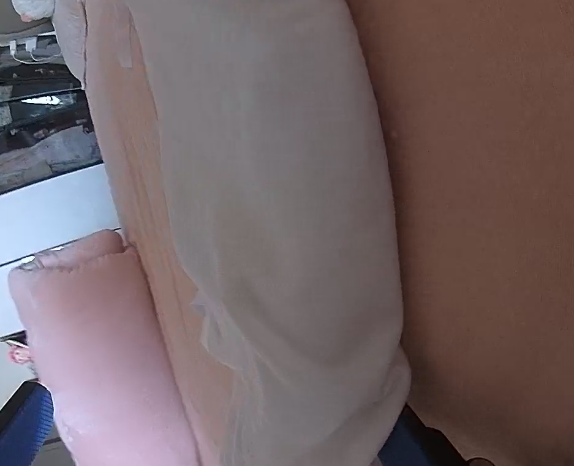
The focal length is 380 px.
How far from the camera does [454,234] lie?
3.30 inches

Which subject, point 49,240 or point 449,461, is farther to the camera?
point 49,240

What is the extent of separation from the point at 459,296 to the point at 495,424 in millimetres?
35

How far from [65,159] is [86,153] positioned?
0.123m

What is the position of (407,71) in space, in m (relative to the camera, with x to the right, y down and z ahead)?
(0.030, -0.038, 0.082)

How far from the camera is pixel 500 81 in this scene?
61mm

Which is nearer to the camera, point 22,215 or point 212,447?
point 212,447

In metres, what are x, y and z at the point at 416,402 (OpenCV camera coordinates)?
(0.043, 0.051, 0.107)

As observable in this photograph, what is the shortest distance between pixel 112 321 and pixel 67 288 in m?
0.136

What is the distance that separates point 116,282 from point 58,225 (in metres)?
1.303

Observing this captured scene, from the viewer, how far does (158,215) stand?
1.600ft

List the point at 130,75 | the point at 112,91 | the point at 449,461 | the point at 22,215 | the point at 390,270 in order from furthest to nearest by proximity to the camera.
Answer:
the point at 22,215, the point at 112,91, the point at 130,75, the point at 390,270, the point at 449,461

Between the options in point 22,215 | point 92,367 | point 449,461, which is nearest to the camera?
point 449,461

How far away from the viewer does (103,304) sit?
0.795 m

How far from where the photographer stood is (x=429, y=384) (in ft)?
0.331

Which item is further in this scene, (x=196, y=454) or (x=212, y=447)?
(x=196, y=454)

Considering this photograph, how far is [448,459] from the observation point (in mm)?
68

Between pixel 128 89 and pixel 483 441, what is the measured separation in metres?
0.498

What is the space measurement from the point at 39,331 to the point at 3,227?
1303 millimetres

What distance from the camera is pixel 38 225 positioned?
1748mm

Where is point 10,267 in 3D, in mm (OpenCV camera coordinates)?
(-1497, 156, 1660)

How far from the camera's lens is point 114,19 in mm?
400

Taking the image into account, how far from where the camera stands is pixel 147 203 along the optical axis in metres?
0.547
